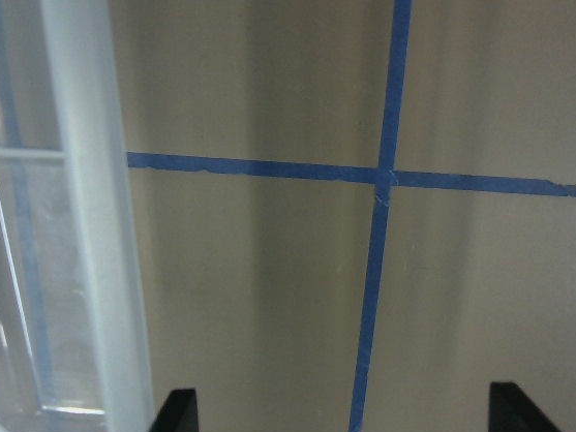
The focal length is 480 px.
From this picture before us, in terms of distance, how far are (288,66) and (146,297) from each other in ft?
0.61

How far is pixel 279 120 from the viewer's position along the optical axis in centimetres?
29.4

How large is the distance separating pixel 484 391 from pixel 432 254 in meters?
0.12

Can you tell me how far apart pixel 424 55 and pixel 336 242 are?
0.414 ft

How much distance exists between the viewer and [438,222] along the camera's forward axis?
30.7 cm

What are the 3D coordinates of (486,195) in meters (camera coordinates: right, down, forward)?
(0.125, -0.013, 0.298)

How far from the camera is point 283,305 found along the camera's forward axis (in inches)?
13.16

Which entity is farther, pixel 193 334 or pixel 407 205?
pixel 193 334

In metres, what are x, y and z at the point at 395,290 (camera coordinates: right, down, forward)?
(0.073, 0.051, 0.324)

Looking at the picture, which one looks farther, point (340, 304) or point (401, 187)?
point (340, 304)

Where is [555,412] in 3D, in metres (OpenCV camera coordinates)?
(0.198, 0.146, 0.345)

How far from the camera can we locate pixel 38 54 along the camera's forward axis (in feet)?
0.96

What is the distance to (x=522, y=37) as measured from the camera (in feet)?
0.88

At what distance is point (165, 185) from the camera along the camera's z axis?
1.029 feet

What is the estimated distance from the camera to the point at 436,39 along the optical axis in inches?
10.74

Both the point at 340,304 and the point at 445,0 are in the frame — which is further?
the point at 340,304

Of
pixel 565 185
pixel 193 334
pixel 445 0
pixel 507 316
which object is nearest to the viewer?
pixel 445 0

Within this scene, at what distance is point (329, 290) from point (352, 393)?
0.09m

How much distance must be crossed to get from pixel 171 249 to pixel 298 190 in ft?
0.32

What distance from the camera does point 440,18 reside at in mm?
269

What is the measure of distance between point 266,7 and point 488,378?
29.1cm

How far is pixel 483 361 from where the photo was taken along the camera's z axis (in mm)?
336

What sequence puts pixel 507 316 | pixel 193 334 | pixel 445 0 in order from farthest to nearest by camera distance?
1. pixel 193 334
2. pixel 507 316
3. pixel 445 0
